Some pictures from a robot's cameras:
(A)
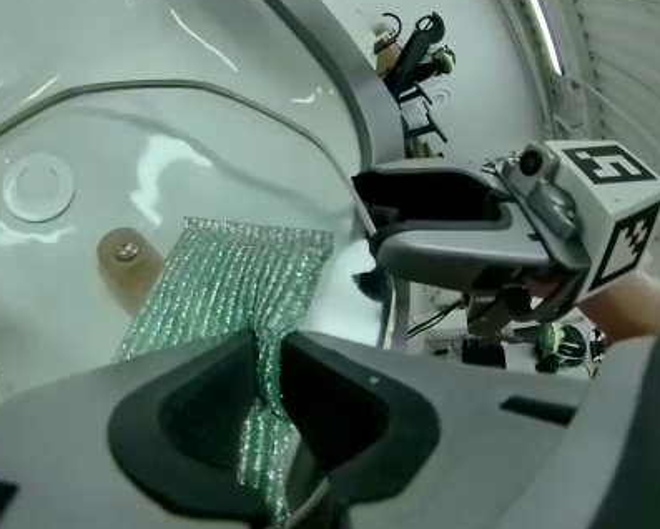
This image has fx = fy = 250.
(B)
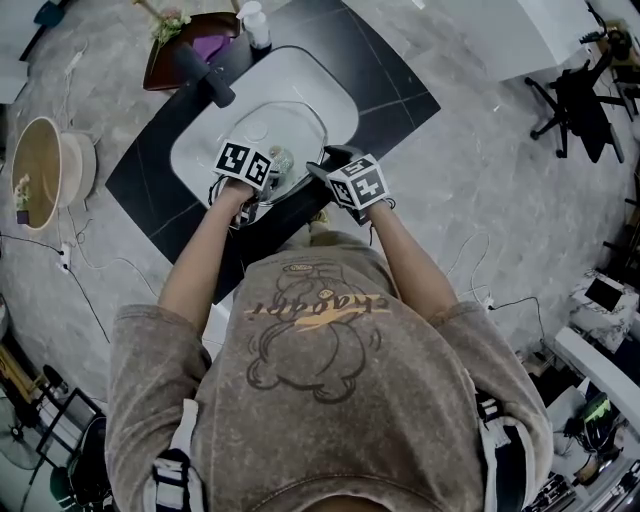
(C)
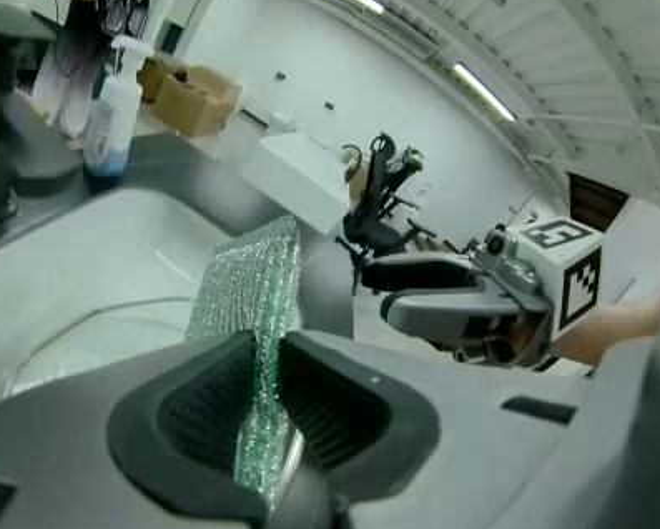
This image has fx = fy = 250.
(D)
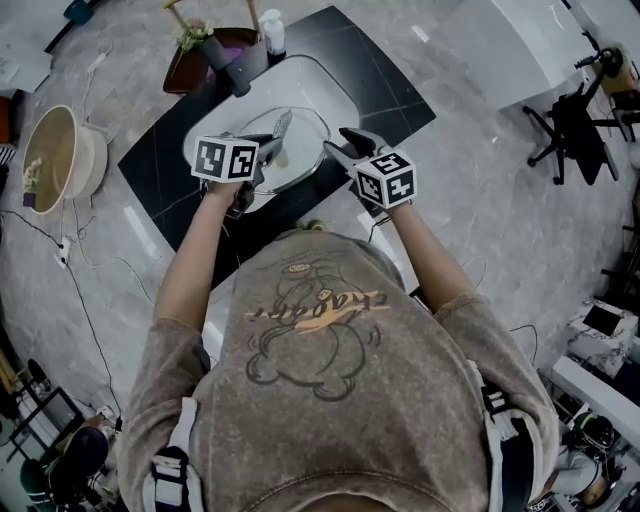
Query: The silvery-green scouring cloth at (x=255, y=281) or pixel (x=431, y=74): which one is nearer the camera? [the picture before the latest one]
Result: the silvery-green scouring cloth at (x=255, y=281)
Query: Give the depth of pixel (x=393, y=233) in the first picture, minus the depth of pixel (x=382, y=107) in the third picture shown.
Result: -3.950 meters
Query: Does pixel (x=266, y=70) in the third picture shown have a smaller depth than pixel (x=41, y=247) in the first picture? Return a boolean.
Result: false
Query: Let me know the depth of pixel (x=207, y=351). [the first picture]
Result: 0.080 meters
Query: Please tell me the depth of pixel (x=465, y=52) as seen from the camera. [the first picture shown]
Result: 3.219 meters
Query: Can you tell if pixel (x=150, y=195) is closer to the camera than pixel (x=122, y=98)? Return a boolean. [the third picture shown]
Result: false
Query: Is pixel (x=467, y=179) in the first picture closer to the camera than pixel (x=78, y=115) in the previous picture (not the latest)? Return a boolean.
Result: true
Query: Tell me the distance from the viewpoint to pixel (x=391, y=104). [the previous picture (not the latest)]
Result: 4.033 meters
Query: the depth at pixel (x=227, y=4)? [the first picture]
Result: 0.143 meters
